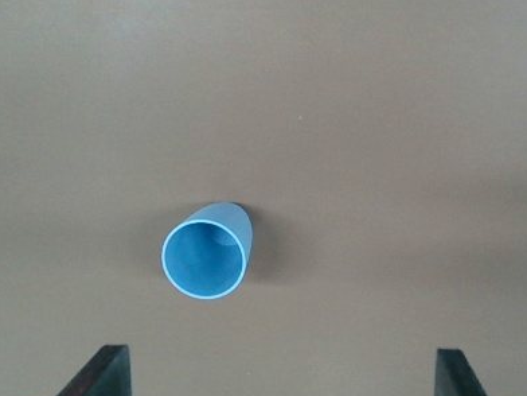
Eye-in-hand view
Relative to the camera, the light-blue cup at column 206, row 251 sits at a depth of 0.56 meters.
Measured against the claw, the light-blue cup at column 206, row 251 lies left.
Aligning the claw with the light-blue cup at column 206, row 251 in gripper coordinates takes 0.11 meters to the left and 0.07 meters down.
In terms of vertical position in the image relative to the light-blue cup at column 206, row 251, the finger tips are further down.
